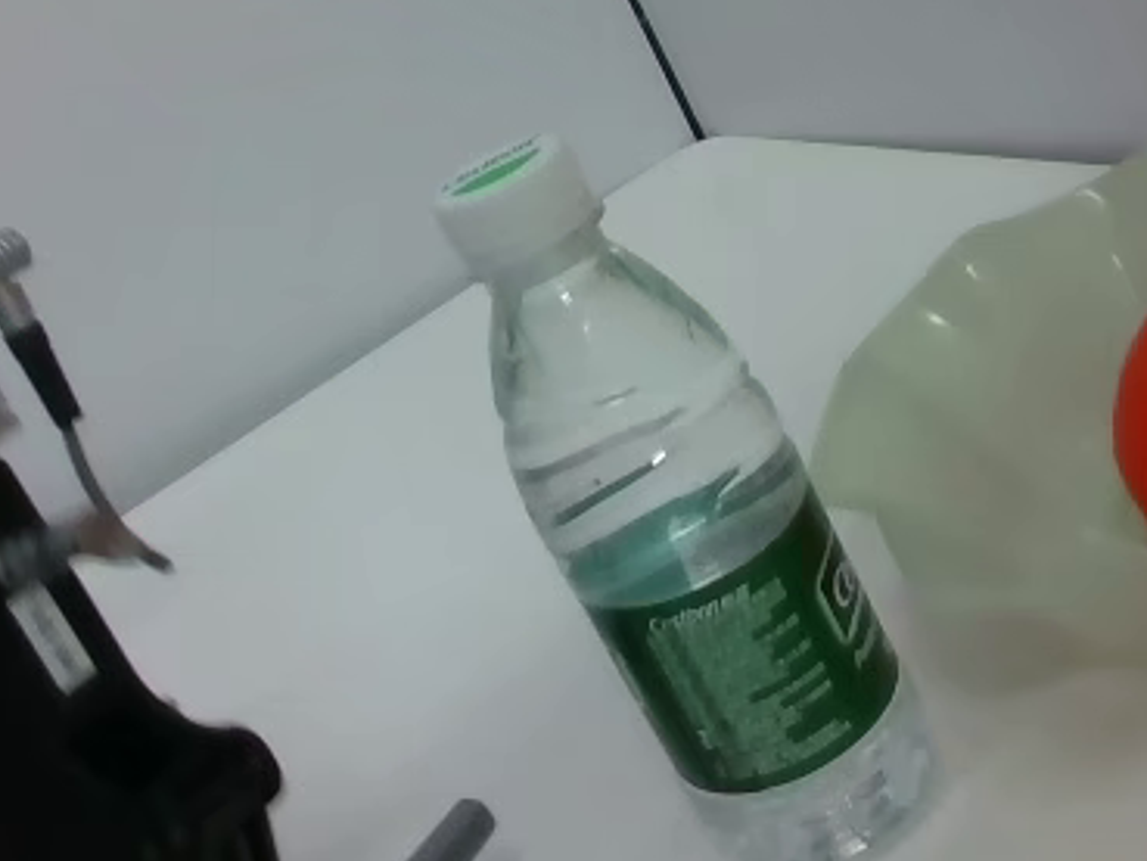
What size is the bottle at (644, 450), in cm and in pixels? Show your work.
Actual size ≈ 18.1 cm
Edges: (483, 159), (867, 849)
Apparent size = sqrt((867 - 483)^2 + (849 - 159)^2) = 790 px
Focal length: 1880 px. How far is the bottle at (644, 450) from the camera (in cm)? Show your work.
Depth = focal length * actual size / apparent size = 1880 * 18.1 / 790 = 43.1 cm
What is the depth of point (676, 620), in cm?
40.7
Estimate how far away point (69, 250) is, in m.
0.859
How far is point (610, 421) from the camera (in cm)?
40.0
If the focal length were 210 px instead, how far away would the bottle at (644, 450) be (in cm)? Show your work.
Depth = focal length * actual size / apparent size = 210 * 18.1 / 790 = 4.8 cm
